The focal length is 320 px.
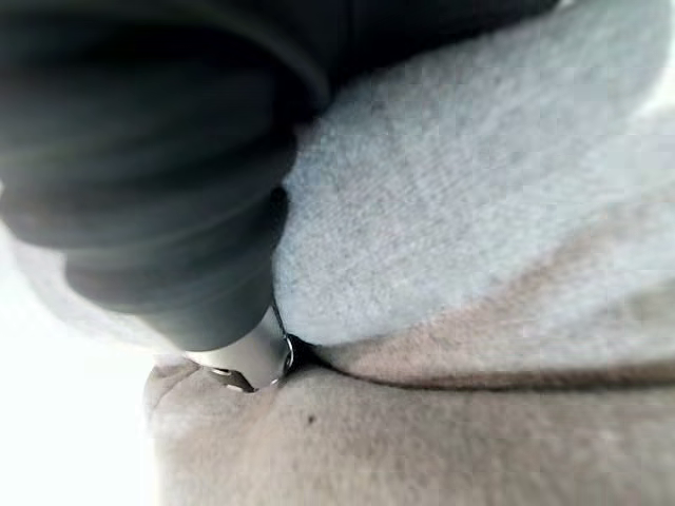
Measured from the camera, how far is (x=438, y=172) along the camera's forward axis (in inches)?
2.09

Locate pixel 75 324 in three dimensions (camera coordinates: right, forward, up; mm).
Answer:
(-67, 84, -16)

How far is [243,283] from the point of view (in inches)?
2.46

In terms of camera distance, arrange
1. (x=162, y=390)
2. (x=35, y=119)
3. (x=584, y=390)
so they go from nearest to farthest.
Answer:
(x=35, y=119) < (x=584, y=390) < (x=162, y=390)

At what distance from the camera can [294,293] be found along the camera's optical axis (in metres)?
0.07

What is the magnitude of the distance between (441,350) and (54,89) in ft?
0.23

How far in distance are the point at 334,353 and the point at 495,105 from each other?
0.06m

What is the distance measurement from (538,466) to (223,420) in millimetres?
73

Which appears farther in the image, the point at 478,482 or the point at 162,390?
the point at 162,390

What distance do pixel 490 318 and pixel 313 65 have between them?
0.05 m

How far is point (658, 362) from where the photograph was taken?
48 mm

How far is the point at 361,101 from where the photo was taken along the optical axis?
0.05 m

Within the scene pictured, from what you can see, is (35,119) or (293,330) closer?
(35,119)

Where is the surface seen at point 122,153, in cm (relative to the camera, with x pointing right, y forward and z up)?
(-2.6, 3.9, 1.4)

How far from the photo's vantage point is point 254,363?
77 mm

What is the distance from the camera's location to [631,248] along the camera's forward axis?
1.87 inches

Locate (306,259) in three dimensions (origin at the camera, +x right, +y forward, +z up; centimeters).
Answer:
(-0.5, 6.5, 0.1)

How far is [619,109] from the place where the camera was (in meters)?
0.04

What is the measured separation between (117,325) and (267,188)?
49mm

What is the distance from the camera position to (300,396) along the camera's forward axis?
0.07 m

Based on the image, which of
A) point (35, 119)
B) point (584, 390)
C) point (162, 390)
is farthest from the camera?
point (162, 390)

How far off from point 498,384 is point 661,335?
1.02 inches

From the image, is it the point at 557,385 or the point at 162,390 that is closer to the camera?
the point at 557,385
